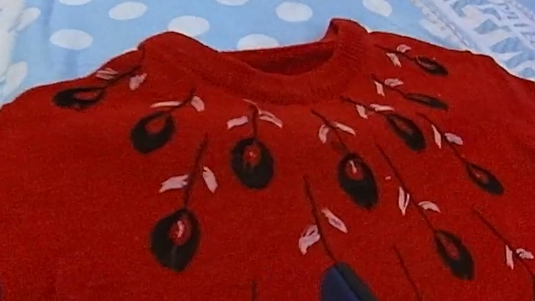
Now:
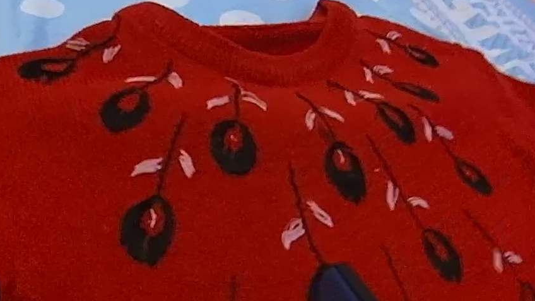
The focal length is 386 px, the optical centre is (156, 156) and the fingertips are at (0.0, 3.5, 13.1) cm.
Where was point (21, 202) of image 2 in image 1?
[58, 218]
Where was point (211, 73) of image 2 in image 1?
[231, 96]
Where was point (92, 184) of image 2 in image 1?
[124, 201]
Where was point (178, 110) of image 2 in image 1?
[201, 131]
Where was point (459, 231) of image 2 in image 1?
[470, 231]
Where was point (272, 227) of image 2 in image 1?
[289, 234]
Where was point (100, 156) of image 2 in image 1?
[130, 175]
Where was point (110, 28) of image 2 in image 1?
[135, 57]
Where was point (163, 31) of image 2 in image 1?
[186, 59]
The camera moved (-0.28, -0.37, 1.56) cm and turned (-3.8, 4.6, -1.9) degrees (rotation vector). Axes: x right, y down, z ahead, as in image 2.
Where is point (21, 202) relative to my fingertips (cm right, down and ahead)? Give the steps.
In image 1: (58, 218)
Lens distortion: small
With the camera's turn undone = (58, 218) rotated by (3.8, -4.6, 1.9) degrees = (24, 189)
Shift in y = 189 − 202 = -13 px
Pixels from centre = 189 − 156 = 33 px
Depth = (focal length × move down − pixels from centre × move ahead) / shift = (386 × (-0.37) − 33 × 1.56) / (-13) = (-142.82 − 51.48) / (-13) = -194.3 / (-13) = 14.9 cm
Right of the camera ≈ -5.5 cm
Down from the camera ≈ 1.9 cm
From the fingertips = (right, down, depth) − fingertips = (-5.5, 1.9, 14.9) − (0.0, 3.5, 13.1) = (-5.5, -1.6, 1.8) cm
Between the fingers? no
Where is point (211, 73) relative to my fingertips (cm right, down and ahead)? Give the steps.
In image 1: (231, 96)
Lens distortion: too large to triangulate
Estimated depth ≈ 19.6 cm
Right of the camera = (x − centre x) × depth / focal length = (211 − 156) × 19.6 / 386 = 2.8 cm
Down from the camera = (y − centre y) × depth / focal length = (73 − 156) × 19.6 / 386 = -4.2 cm
From the fingertips = (right, down, depth) − fingertips = (2.8, -4.2, 19.6) − (0.0, 3.5, 13.1) = (2.8, -7.7, 6.5) cm
Between the fingers? no
